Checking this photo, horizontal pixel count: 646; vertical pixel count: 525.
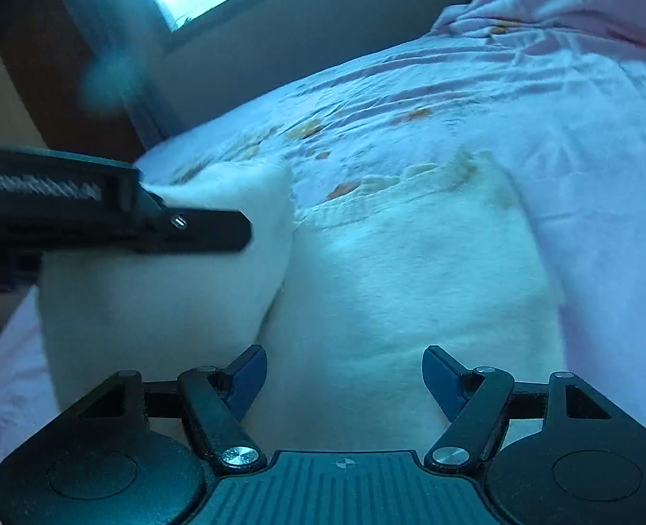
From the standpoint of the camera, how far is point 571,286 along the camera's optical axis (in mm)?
163

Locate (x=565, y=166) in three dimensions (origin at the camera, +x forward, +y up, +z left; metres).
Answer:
(0.233, 0.078, -0.193)

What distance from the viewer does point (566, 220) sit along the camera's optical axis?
19.6 centimetres

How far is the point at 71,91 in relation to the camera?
66.88 inches

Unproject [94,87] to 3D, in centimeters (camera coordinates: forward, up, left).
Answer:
(168.5, 106.9, 142.3)

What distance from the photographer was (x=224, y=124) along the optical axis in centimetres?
97.6

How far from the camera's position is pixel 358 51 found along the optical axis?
1523mm

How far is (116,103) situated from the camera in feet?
5.72

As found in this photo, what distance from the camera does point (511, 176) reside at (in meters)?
0.25

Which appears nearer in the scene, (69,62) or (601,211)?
(601,211)

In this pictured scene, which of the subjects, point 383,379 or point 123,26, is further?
point 123,26

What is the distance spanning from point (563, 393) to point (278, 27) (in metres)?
1.89

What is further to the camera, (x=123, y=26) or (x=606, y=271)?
(x=123, y=26)

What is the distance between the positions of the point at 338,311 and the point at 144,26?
6.978 ft

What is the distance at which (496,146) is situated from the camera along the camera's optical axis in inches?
11.39

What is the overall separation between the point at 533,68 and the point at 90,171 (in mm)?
552

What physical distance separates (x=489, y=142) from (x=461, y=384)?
10.95 inches

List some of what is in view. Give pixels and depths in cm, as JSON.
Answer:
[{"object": "white garment", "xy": [394, 299], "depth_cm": 21.3}]
